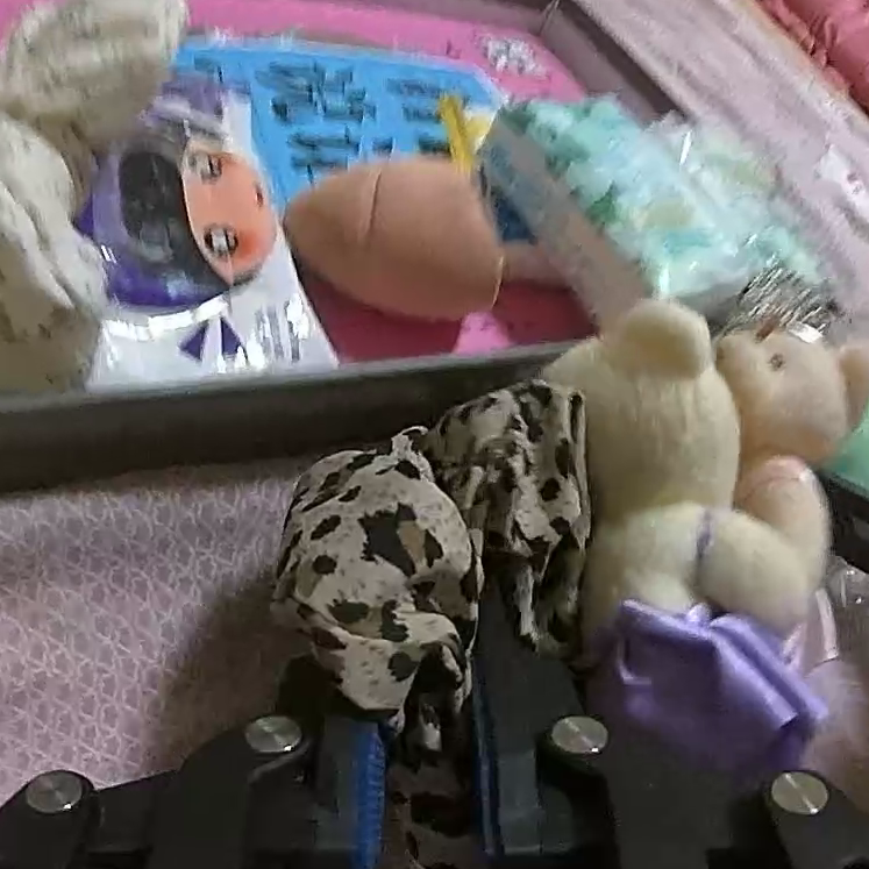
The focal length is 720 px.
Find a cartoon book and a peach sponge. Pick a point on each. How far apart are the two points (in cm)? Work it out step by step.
Cartoon book: pixel (253, 169), depth: about 16.9 cm
Peach sponge: pixel (398, 239), depth: about 15.7 cm
Gap across the image: about 4.4 cm
Depth gap = 16.9 - 15.7 = 1.2 cm
Distance = sqrt(gap across the image^2 + depth gap^2) = sqrt(4.4^2 + 1.2^2) = 4.6 cm
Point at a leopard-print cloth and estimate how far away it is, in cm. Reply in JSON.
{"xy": [415, 564], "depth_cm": 9.0}
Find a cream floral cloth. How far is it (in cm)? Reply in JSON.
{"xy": [8, 204], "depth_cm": 9.1}
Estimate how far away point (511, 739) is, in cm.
7.9
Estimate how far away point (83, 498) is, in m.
0.123
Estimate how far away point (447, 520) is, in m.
0.095
